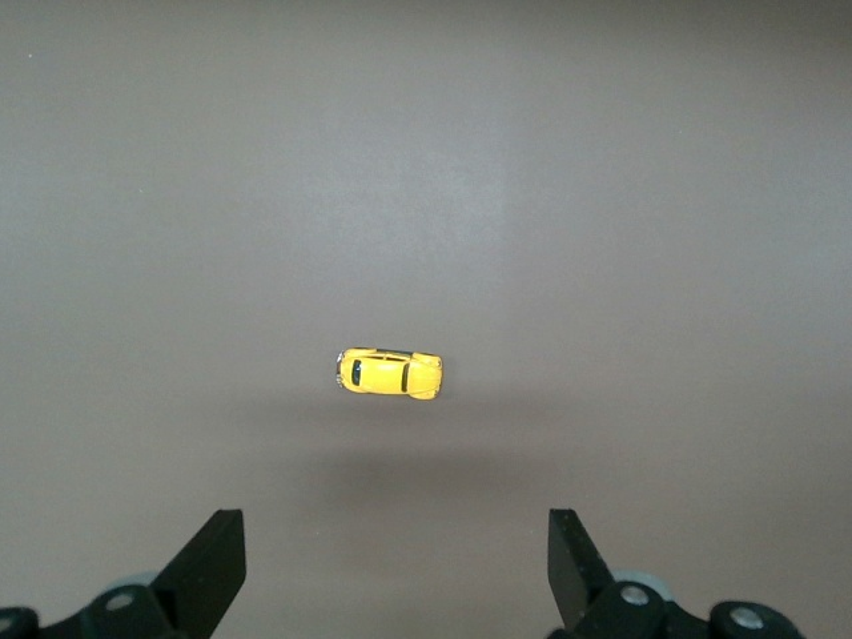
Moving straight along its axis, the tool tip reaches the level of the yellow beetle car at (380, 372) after 14.0 inches.
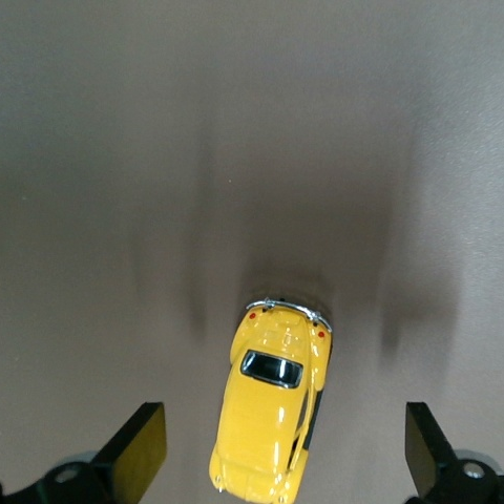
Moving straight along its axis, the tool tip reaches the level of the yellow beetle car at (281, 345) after 0.6 inches.
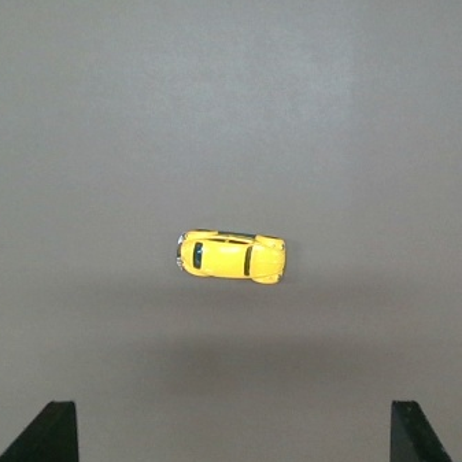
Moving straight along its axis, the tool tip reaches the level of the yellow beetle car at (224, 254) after 13.9 inches.
